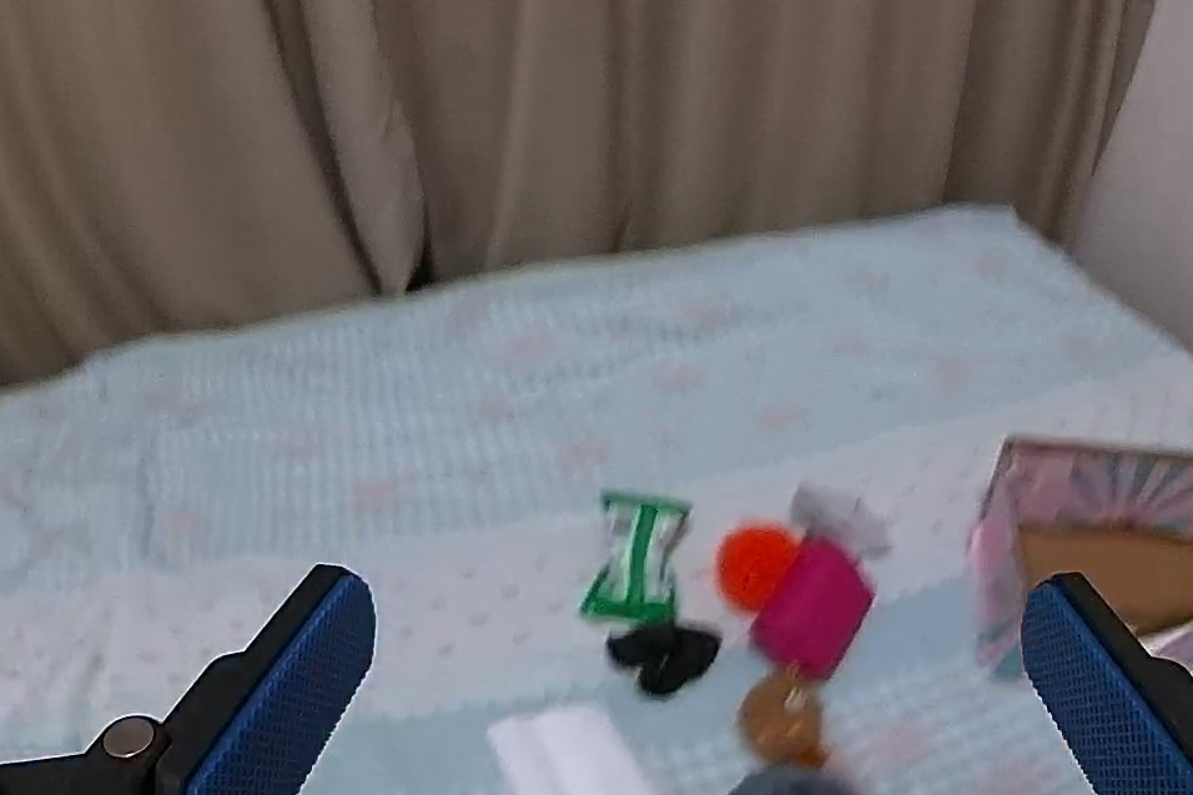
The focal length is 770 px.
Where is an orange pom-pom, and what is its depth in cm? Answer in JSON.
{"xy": [749, 563], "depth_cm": 59.3}
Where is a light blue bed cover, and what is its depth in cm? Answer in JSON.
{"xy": [453, 467], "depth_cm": 71.1}
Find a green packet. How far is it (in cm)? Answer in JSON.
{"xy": [637, 557], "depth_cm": 63.1}
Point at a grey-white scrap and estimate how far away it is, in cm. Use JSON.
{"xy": [842, 517], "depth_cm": 65.7}
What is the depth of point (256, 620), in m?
0.546
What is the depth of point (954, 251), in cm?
102.8
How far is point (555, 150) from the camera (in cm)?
92.4
